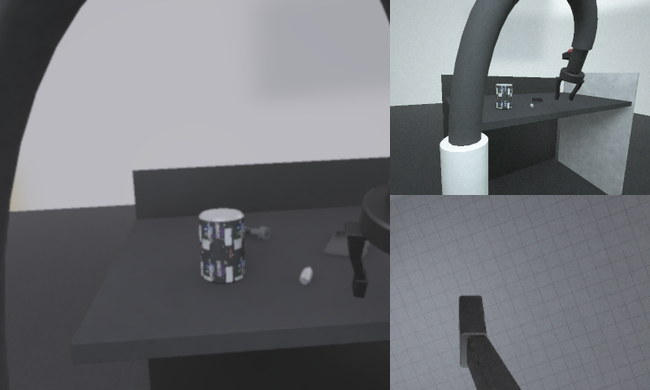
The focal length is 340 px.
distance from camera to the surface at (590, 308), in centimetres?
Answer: 104.9cm
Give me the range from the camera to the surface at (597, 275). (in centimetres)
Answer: 103.1cm
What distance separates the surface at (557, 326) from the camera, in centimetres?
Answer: 104.6cm
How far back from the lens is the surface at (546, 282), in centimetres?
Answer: 101.3cm
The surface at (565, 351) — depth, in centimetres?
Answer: 106.5cm
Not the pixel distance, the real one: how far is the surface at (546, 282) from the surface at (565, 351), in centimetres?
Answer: 21.0cm
